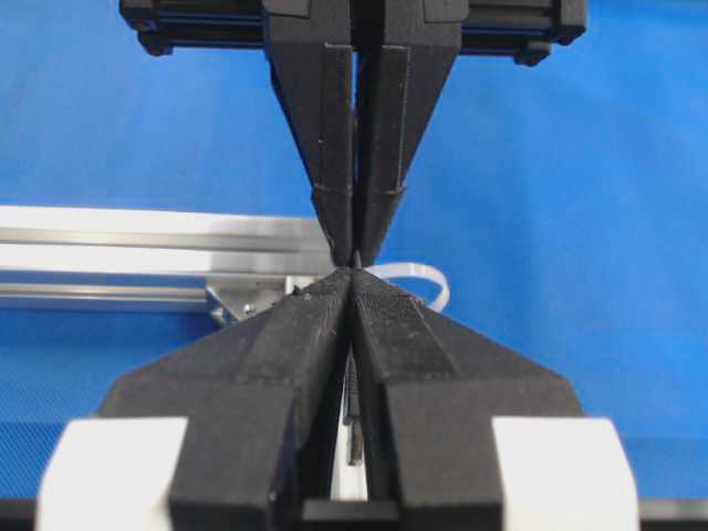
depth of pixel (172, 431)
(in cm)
about 6.7 cm

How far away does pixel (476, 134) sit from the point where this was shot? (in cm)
about 35.6 cm

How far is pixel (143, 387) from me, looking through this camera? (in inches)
about 2.9 in

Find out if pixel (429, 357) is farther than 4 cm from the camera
yes

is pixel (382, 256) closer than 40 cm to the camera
yes

